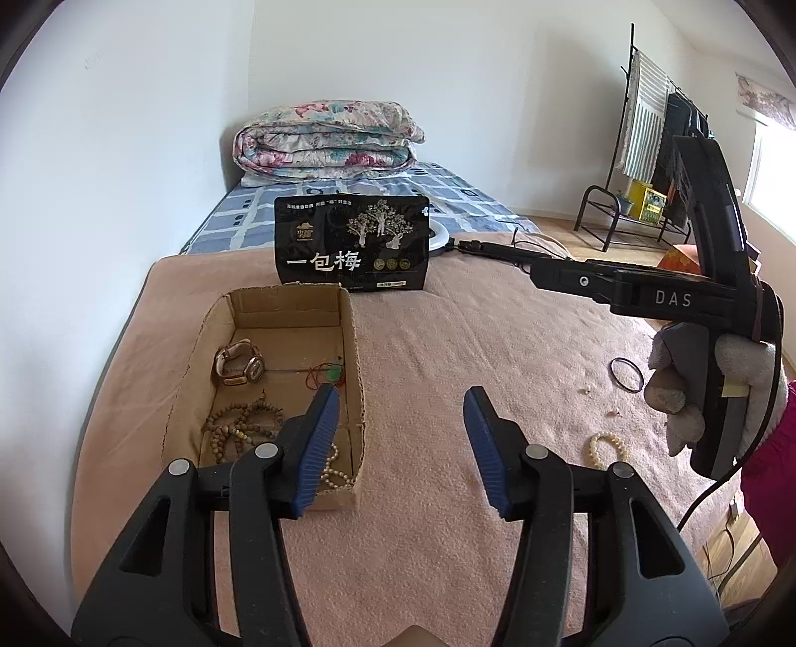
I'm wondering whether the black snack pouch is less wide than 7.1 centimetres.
no
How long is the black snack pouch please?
23.9 centimetres.
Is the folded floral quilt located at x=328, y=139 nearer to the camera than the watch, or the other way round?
The watch is nearer.
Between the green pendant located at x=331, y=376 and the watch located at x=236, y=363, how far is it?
Best guess: 12.2 centimetres.
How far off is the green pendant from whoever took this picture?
The depth is 33.9 centimetres.
